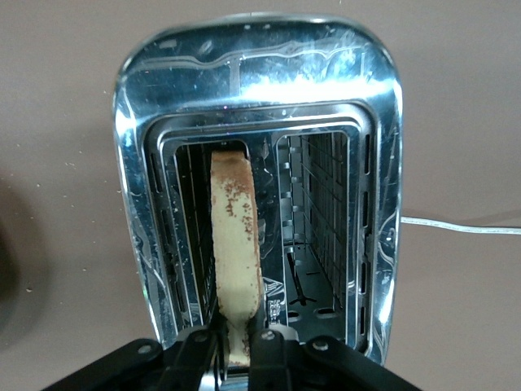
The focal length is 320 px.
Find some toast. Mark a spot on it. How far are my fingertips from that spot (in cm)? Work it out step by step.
Where the fingertips would meet: pixel (241, 311), depth ≈ 16.4 cm
Toast: pixel (234, 244), depth ≈ 13.0 cm
Ahead = object depth - fingertip depth = 13.0 - 16.4 = -3.4 cm
Right of the fingertips ≈ -0.1 cm
Down from the fingertips ≈ -4.0 cm
Total distance = sqrt(ahead^2 + right^2 + down^2) = sqrt((-3.4)^2 + (-0.1)^2 + (-4.0)^2) = 5.3 cm
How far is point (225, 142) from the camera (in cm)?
16.3
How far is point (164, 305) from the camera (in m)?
0.186
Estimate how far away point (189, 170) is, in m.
0.173
